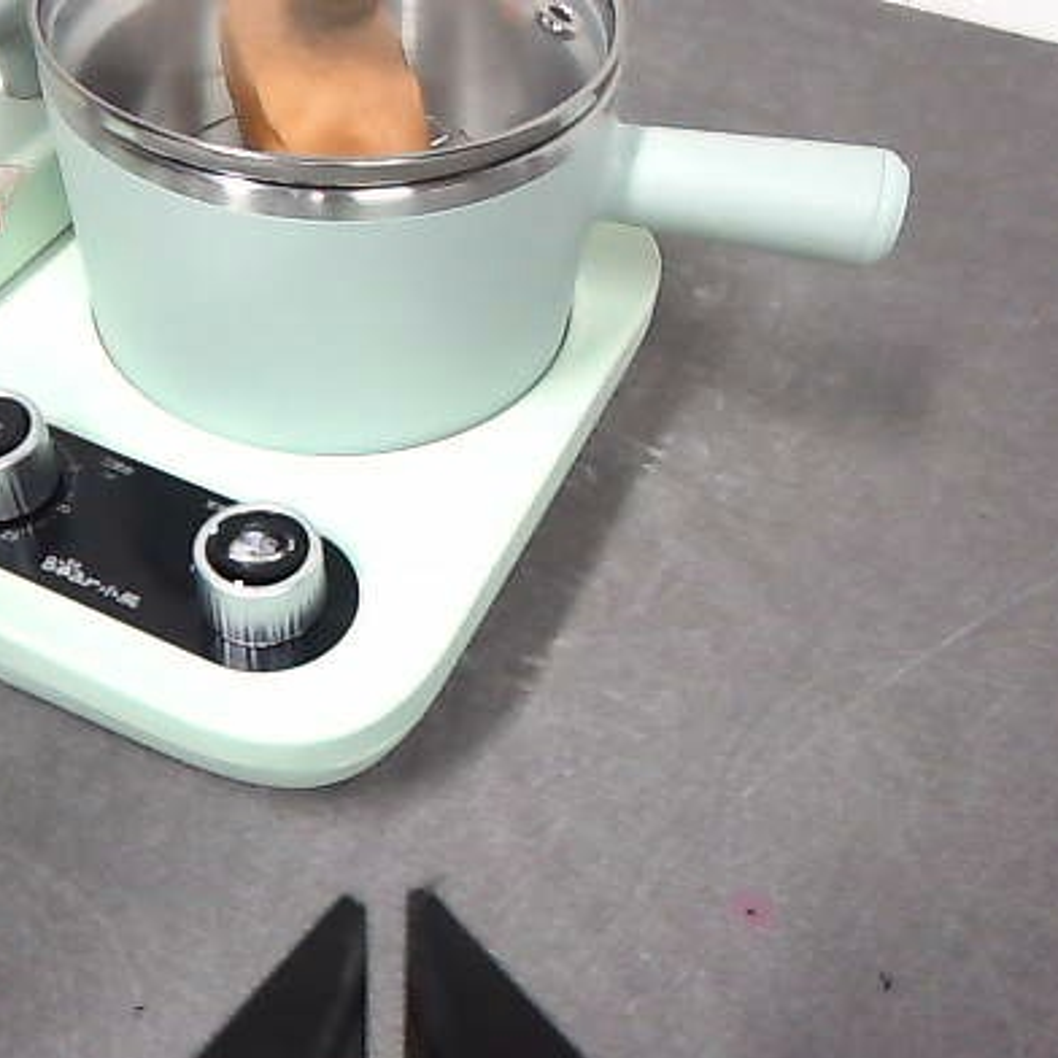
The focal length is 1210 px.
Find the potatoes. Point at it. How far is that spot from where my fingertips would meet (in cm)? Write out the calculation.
Where the fingertips would meet: pixel (390, 935), depth ~ 12.3 cm
Potatoes: pixel (327, 93), depth ~ 32.6 cm
Ahead = object depth - fingertip depth = 32.6 - 12.3 = 20.3 cm
Right of the fingertips ~ -1.5 cm
Down from the fingertips ~ -17.7 cm
Distance = sqrt(ahead**2 + right**2 + down**2) = sqrt(20.3**2 + (-1.5)**2 + (-17.7)**2) = 27.0 cm
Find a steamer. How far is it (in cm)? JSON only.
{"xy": [336, 284], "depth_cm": 30.6}
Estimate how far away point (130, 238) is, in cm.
32.0
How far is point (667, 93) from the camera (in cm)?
58.3
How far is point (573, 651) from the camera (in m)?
0.38
